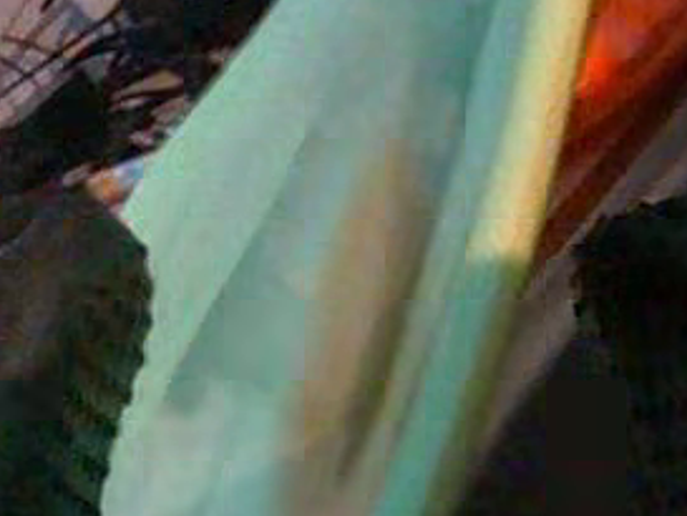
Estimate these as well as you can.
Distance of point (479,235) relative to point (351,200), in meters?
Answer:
0.07 m
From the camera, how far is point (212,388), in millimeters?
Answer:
165 mm
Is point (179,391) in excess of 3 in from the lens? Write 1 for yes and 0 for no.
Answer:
1
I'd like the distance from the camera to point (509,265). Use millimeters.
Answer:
87 mm
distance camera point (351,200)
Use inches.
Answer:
6 in
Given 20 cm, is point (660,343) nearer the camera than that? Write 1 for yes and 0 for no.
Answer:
1
